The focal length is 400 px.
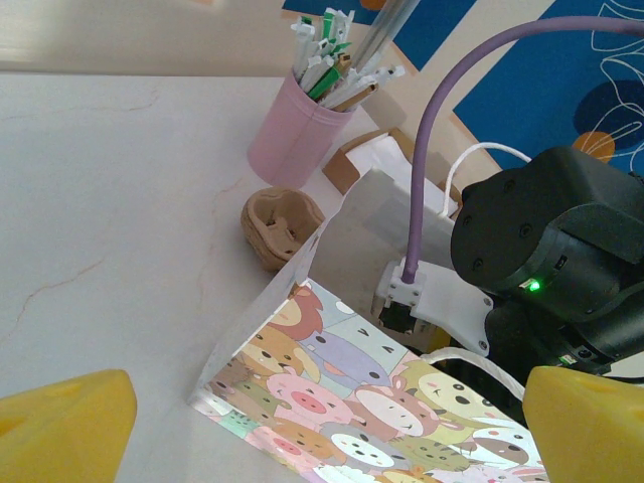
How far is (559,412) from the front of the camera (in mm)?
81

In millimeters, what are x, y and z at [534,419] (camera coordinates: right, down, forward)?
(49, 41, 91)

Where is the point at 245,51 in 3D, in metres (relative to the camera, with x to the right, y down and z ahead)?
(-0.137, -0.333, 0.693)

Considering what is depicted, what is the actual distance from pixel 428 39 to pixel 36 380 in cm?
83.8

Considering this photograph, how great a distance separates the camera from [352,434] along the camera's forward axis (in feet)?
0.927

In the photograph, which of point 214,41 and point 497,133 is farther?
point 497,133

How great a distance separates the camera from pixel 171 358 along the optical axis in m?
0.392

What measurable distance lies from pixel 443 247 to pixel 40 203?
406 millimetres

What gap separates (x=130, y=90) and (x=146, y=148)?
0.112m

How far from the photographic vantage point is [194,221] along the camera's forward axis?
494mm

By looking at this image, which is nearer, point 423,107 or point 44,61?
point 44,61

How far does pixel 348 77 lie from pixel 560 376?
435mm

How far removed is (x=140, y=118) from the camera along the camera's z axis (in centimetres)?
54.4

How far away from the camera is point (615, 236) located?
0.155m

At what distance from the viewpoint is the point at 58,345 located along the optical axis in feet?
1.146

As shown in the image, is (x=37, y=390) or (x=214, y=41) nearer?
(x=37, y=390)

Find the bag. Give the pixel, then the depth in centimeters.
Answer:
(343, 393), 24.7 centimeters

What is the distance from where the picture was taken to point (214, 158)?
57.1 centimetres
